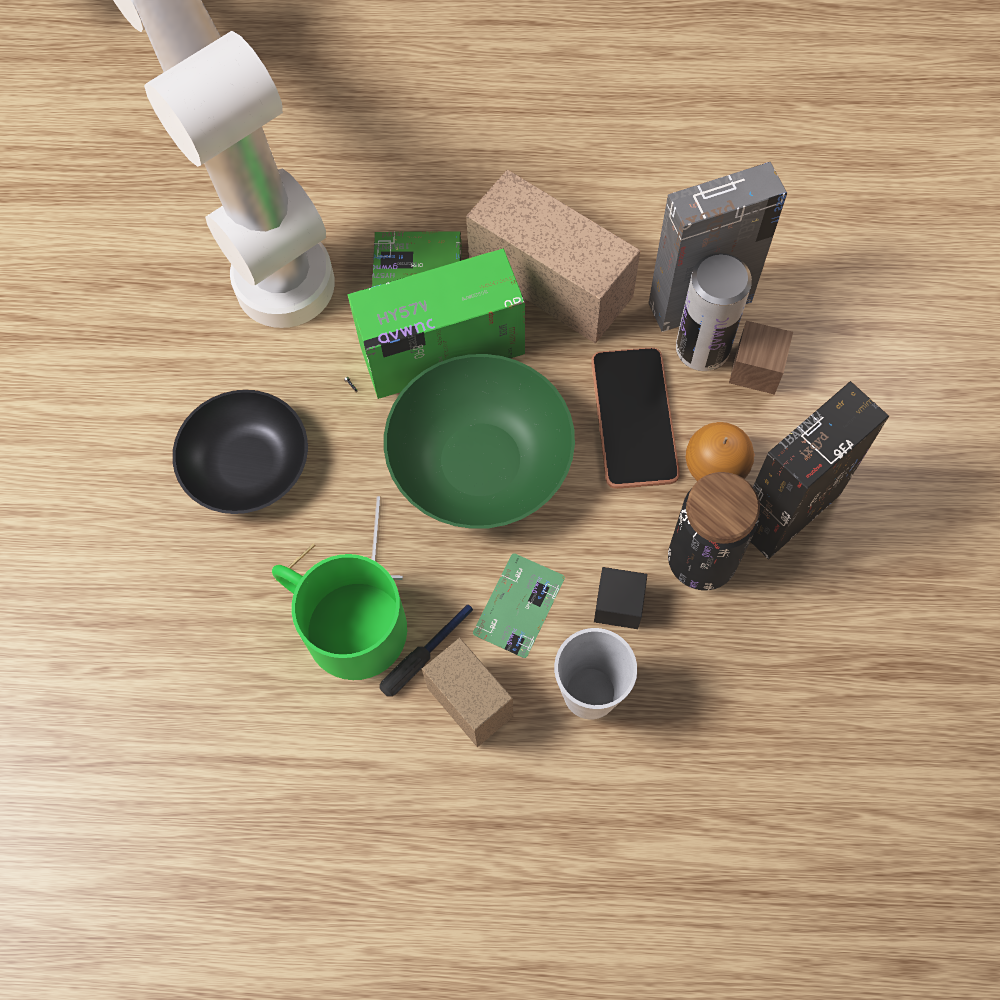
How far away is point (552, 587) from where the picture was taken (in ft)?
3.809

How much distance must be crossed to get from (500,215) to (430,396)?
0.184 meters

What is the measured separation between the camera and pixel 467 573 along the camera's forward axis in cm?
116.8

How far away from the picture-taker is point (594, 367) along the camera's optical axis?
123.5cm

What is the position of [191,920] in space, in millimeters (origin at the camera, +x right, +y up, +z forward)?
(-256, -350, 1060)

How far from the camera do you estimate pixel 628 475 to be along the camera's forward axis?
3.912 ft

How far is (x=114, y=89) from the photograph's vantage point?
4.519ft

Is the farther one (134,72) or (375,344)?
(134,72)

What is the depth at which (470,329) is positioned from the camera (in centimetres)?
117.0

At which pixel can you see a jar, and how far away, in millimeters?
[713, 530], 1033 millimeters

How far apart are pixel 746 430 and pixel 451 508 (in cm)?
29.2

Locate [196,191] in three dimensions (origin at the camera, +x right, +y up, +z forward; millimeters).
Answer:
(-316, 321, 1327)

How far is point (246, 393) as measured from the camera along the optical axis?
1.207 meters

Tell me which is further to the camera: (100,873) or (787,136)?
(787,136)

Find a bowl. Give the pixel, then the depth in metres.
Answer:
(240, 451), 1.212 metres

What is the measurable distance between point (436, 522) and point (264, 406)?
20.0 centimetres

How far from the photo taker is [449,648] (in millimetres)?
1066

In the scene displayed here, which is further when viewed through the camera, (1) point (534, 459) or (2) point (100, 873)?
(1) point (534, 459)

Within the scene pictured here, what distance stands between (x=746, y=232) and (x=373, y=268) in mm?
366
